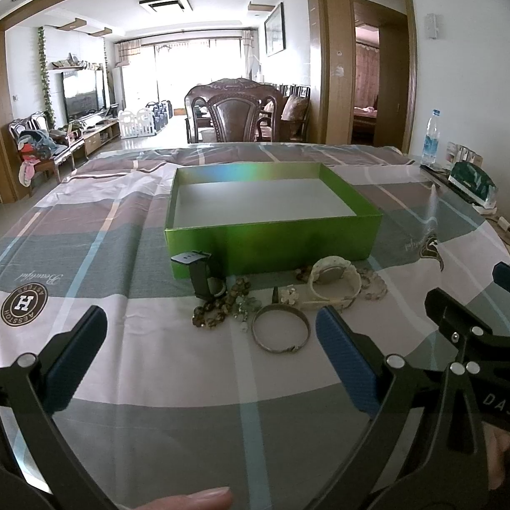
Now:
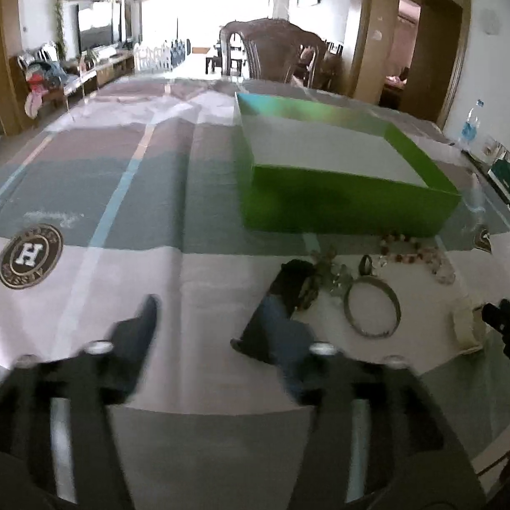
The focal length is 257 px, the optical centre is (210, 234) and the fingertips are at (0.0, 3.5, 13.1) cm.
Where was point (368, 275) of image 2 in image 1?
[277, 303]
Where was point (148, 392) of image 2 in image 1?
[95, 390]
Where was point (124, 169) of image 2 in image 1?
[93, 240]
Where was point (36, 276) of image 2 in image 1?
[28, 318]
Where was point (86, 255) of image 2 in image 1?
[63, 303]
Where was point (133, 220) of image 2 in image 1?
[96, 278]
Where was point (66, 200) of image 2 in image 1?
[51, 265]
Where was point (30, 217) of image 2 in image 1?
[24, 277]
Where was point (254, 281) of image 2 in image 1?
[178, 315]
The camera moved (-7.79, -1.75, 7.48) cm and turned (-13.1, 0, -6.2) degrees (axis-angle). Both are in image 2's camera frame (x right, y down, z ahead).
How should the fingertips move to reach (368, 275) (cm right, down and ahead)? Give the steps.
Same point in image 1: (277, 303)
Lens distortion: too large to triangulate
Estimated depth ~ 20.3 cm
Right of the camera ~ 14.6 cm
Down from the camera ~ 3.8 cm
From the fingertips = (right, down, depth) - fingertips = (14.6, 3.8, 20.3) - (0.0, 3.5, 13.1) = (14.6, 0.3, 7.2) cm
Between the fingers? no
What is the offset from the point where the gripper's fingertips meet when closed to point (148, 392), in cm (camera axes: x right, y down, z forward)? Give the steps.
Same point in image 1: (95, 390)
Lens distortion: too large to triangulate
Estimated depth ~ 14.1 cm
Right of the camera ~ -4.1 cm
Down from the camera ~ 10.4 cm
From the fingertips = (right, down, depth) - fingertips = (-4.1, 10.4, 14.1) - (0.0, 3.5, 13.1) = (-4.1, 6.9, 1.0) cm
Between the fingers? no
